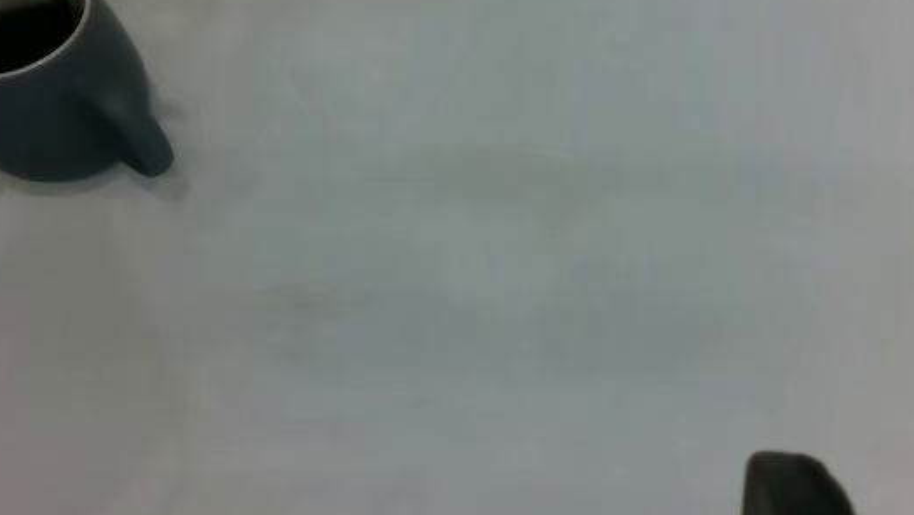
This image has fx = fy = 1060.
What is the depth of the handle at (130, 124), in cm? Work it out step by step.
Actual size ~ 5.3 cm
Opposite edges: (106, 85), (160, 174)
Apparent size = sqrt((160 - 106)**2 + (174 - 85)**2) = 104 px
Depth = focal length * actual size / apparent size = 1060 * 5.3 / 104 = 54.0 cm
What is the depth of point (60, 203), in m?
0.545
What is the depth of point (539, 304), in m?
0.522
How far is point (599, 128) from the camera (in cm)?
57.4
